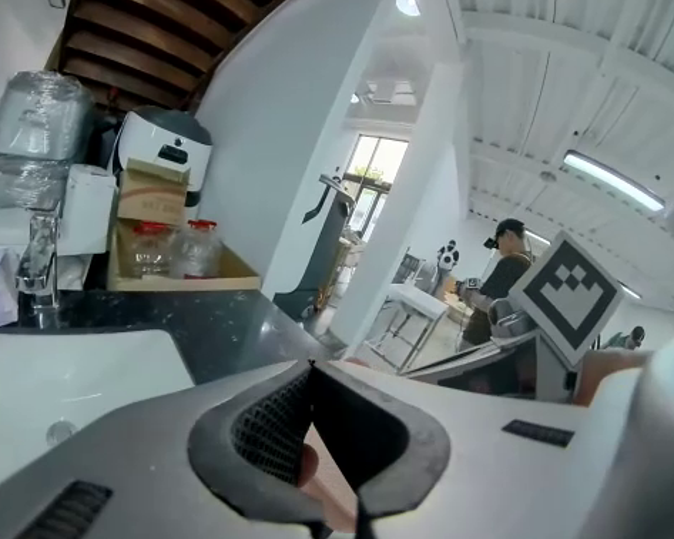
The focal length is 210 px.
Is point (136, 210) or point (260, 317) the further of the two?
point (136, 210)

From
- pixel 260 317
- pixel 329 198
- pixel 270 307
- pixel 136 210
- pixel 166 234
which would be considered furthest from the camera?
pixel 329 198

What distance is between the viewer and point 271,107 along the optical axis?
93.8 cm

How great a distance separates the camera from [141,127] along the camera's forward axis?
2.266 ft

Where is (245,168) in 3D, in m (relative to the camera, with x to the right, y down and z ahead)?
(-0.479, -0.540, 1.016)

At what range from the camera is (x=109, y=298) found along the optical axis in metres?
0.276

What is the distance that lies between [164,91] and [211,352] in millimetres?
2336

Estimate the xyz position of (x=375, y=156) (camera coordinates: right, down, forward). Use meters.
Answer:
(1.174, -3.264, 5.801)

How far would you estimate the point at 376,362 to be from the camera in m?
1.895

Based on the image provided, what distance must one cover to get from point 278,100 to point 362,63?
462 mm

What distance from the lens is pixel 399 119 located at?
4880mm

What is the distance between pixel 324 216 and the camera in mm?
1401

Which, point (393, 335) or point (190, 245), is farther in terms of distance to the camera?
point (393, 335)

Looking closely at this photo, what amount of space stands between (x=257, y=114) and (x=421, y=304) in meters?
1.790

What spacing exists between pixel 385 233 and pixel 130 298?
4.902 feet

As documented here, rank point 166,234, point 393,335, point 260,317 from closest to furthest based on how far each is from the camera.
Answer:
point 260,317
point 166,234
point 393,335

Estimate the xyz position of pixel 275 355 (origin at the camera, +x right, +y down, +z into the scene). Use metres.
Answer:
(-0.116, 0.169, 0.394)

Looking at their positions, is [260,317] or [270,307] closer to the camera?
[260,317]

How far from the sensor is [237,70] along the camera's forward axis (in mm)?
1165

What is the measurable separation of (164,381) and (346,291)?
4.865 ft

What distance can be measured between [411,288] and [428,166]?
3.699 ft

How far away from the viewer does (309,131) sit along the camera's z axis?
2.662 feet

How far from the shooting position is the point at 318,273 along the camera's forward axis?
1.590 meters
